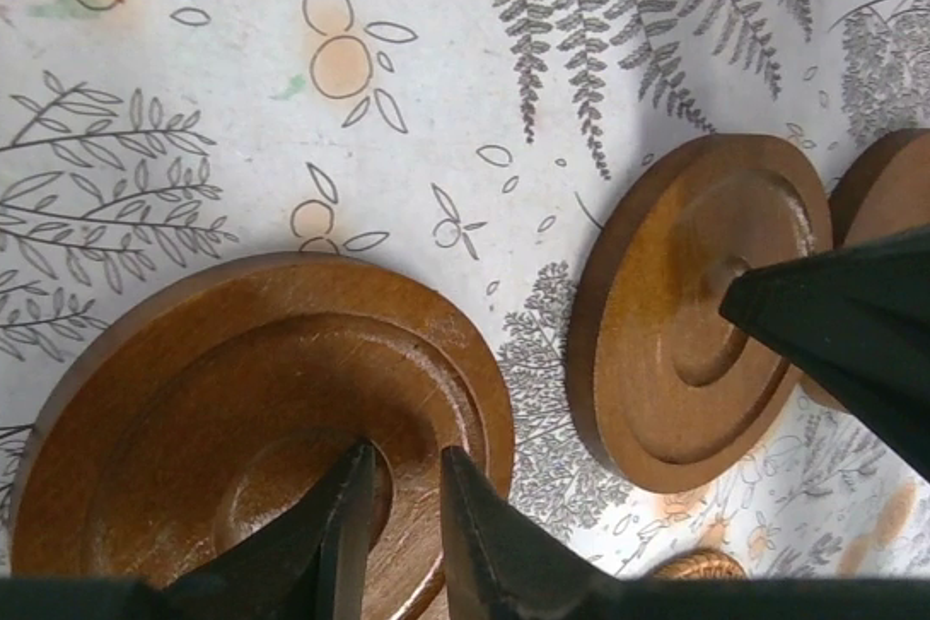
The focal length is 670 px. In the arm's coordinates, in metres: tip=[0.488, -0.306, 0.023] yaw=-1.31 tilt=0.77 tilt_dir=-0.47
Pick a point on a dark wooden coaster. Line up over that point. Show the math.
Dark wooden coaster: pixel (901, 185)
Spot straight below the gripper: (397, 449)
Gap right in the image ≈ 0.201 m
Gap up in the image ≈ 0.052 m
Image right, in the arm's axes = (cos(yaw), sin(yaw)) = (cos(-1.31), sin(-1.31)) = (0.258, -0.966)
Image up, in the arm's axes = (-sin(yaw), cos(yaw)) = (0.966, 0.258)
Move = gap right * image right + gap up * image up = 0.201 * (0.258, -0.966) + 0.052 * (0.966, 0.258) = (0.102, -0.181) m
Goal = tip + move = (0.488, -0.306) + (0.102, -0.181) = (0.590, -0.487) m
Distance to move = sqrt(0.102^2 + (-0.181)^2) = 0.208 m
Lined up before moving (within 0.02 m)? 0.208 >= 0.02, so no
